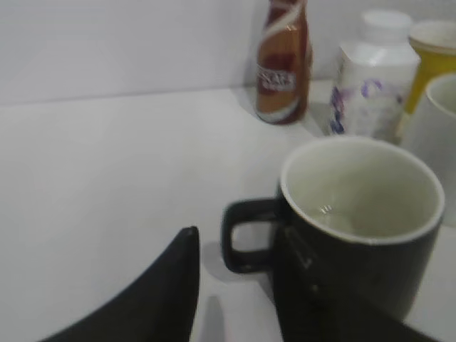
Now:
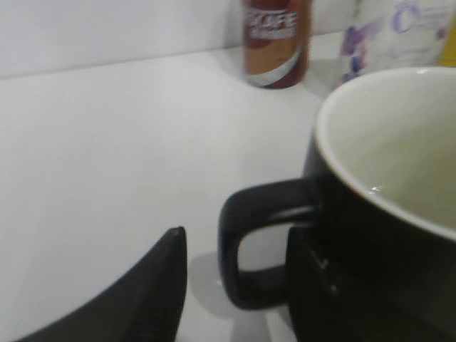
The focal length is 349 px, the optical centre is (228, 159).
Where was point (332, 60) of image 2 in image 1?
[325, 104]
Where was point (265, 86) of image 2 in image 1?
[271, 122]
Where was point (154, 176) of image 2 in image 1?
[183, 186]
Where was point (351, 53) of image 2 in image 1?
[335, 106]
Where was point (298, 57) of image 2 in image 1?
[297, 104]
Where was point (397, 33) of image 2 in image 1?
[366, 99]
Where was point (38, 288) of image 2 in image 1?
[105, 254]
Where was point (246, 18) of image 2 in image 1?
[260, 72]
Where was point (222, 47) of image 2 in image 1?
[241, 85]
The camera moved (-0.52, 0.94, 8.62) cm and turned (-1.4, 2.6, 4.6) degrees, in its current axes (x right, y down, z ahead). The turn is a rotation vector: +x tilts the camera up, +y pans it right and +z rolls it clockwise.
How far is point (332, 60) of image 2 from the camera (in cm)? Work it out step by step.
In image 1: (325, 104)
Lens distortion: small
Without the rotation = (325, 104) rotated by (1.4, -2.6, -4.6) degrees = (304, 89)
Disparity in y = 89 − 60 = 29 px
Pixels from centre = 89 − 159 = -70 px
Depth = (focal length × move down − pixels from centre × move ahead) / disparity = (349 × 0.94 − (-70) × 8.62) / 29 = (328.06 − (-603.4)) / 29 = 931.46 / 29 = 32.1 cm
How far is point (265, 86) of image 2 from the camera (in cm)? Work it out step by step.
In image 1: (271, 122)
Lens distortion: small
Without the rotation = (271, 122) rotated by (1.4, -2.6, -4.6) degrees = (252, 111)
Disparity in y = 111 − 86 = 25 px
Pixels from centre = 111 − 159 = -48 px
Depth = (focal length × move down − pixels from centre × move ahead) / disparity = (349 × 0.94 − (-48) × 8.62) / 25 = (328.06 − (-413.76)) / 25 = 741.82 / 25 = 29.7 cm
